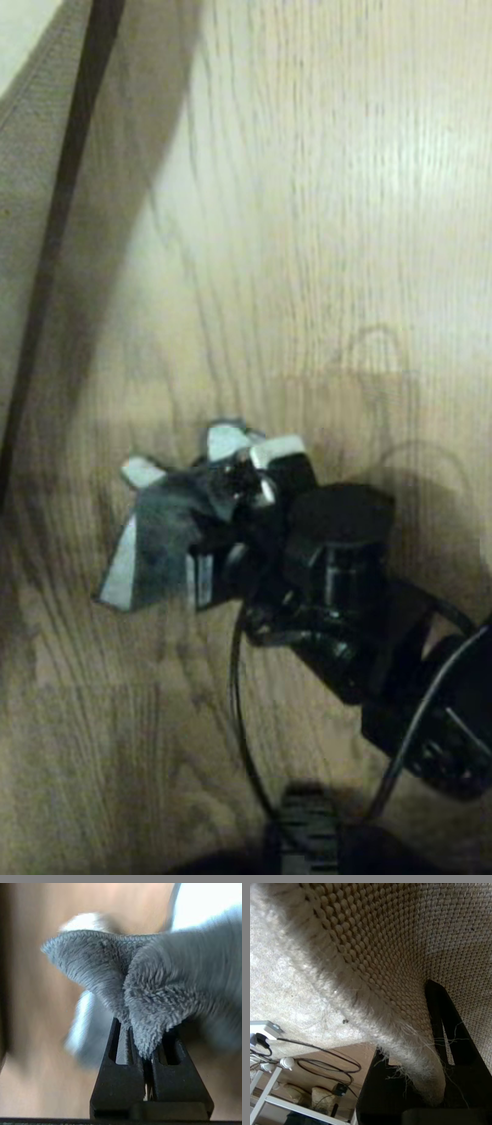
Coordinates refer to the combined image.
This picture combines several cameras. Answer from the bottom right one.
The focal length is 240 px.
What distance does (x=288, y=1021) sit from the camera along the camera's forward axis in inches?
35.47

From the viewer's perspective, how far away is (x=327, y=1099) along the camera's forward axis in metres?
1.97

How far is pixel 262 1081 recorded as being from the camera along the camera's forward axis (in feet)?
6.28

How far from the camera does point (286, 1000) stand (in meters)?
0.75

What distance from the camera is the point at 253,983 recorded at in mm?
742

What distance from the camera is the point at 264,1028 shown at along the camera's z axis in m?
0.98

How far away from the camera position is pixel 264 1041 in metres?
1.07

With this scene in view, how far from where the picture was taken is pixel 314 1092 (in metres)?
2.10

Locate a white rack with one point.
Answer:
(265, 1093)
